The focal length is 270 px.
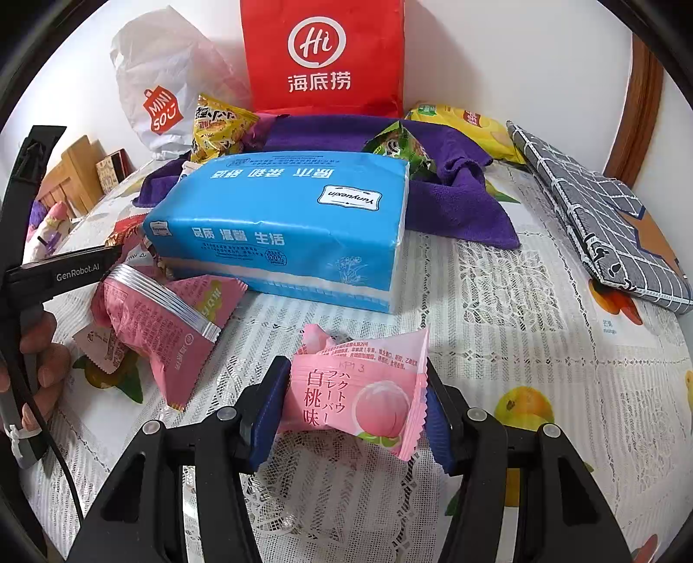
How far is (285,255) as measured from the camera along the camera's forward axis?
121 millimetres

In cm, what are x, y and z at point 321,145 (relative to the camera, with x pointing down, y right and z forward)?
(-19.5, -3.9, 30.9)

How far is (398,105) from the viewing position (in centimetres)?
29.5

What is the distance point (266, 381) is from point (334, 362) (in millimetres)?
26

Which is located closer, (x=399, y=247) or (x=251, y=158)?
(x=399, y=247)

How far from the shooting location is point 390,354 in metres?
0.098

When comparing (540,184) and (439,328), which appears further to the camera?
(540,184)

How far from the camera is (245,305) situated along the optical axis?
0.151 m

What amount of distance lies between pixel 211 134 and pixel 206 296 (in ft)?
0.516

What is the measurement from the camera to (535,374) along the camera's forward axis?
0.117m

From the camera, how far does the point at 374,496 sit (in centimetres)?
8.4

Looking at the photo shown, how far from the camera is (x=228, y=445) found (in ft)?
0.204

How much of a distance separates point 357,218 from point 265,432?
88 mm

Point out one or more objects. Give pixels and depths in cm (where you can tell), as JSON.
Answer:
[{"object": "darker pink packet", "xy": [160, 329], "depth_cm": 10.1}, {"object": "tissue pack", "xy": [282, 225], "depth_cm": 10.9}, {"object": "grey checked pouch", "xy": [598, 217]}, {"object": "pink peach snack packet", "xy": [360, 390], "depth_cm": 9.0}]

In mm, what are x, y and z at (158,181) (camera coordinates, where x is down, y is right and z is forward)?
(-119, -204, 209)

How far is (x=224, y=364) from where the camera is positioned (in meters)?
0.126

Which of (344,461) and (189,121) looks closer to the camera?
(344,461)

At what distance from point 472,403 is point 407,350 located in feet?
0.161
